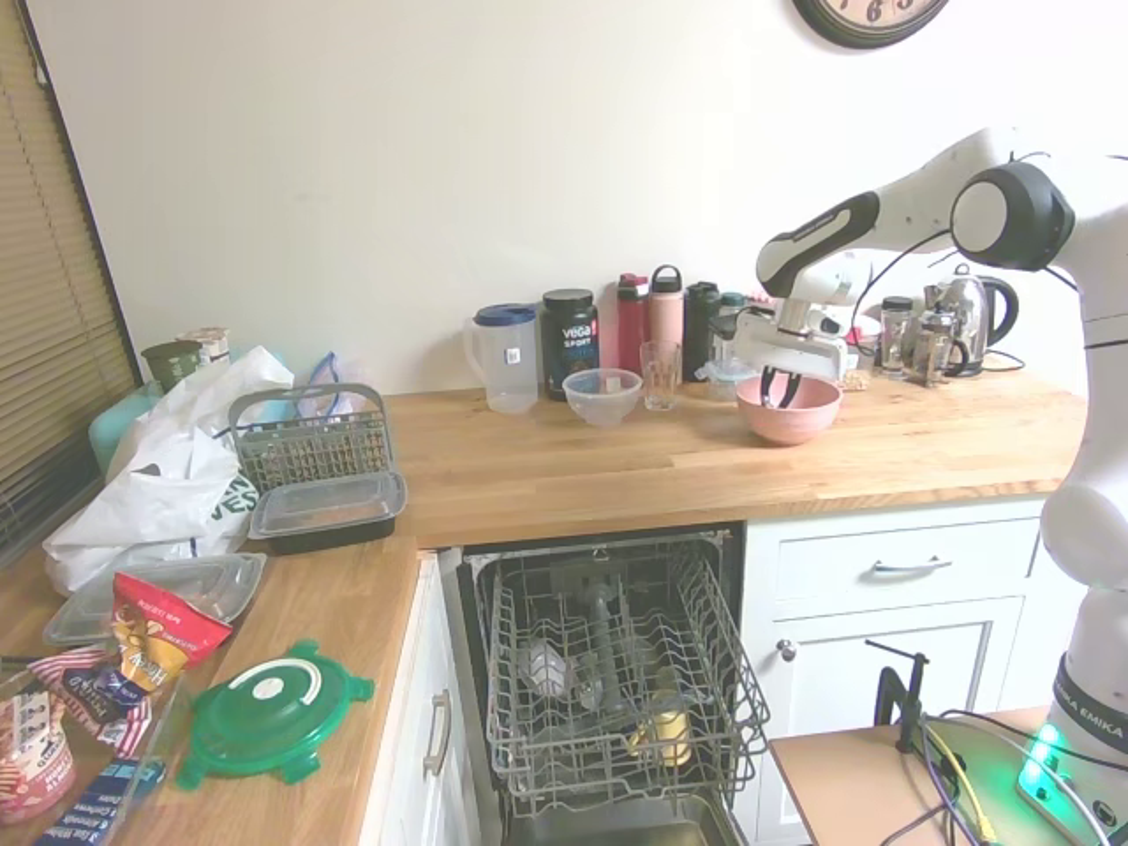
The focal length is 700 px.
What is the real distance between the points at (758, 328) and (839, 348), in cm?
14.0
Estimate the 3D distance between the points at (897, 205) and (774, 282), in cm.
22.0
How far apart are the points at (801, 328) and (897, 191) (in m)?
0.325
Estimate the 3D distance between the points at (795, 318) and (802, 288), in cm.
11.7
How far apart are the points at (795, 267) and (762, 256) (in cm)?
7.8
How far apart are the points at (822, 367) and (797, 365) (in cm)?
4.1
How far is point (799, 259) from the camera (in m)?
1.016
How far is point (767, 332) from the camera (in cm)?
122.8
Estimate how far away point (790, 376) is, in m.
1.231
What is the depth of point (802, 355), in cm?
120.9
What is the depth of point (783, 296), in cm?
108.8
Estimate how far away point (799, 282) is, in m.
1.059
